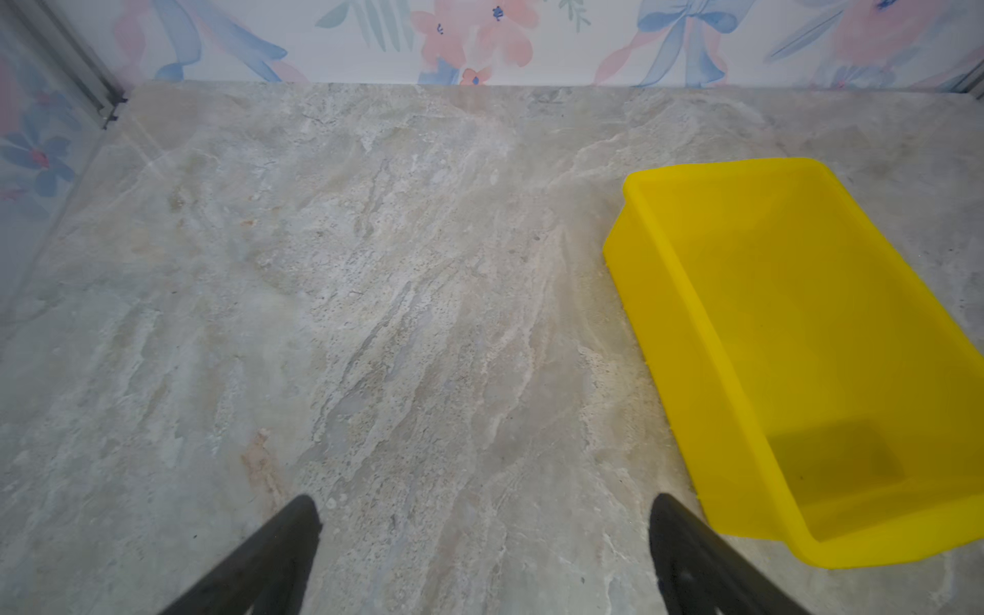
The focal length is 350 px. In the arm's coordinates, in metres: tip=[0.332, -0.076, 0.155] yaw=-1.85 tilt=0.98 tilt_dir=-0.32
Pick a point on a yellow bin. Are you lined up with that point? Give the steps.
Yellow bin: at (818, 372)
Going straight down, the gripper lands at: (468, 519)
Error right in the picture ≈ 0.274 m
Error up in the picture ≈ 0.092 m
Picture right, in the arm's axes = (cos(yaw), sin(yaw)) = (cos(-1.85), sin(-1.85)) = (-0.276, -0.961)
Picture up, in the arm's axes = (-sin(yaw), cos(yaw)) = (0.961, -0.276)
Move = error right × picture right + error up × picture up = 0.274 × (-0.276, -0.961) + 0.092 × (0.961, -0.276) = (0.013, -0.289) m
Goal = tip + move = (0.332, -0.076) + (0.013, -0.289) = (0.345, -0.365) m
Distance to move = √(0.013² + (-0.289)²) = 0.289 m
Lined up (within 0.02 m)? 0.289 ≥ 0.02, so no
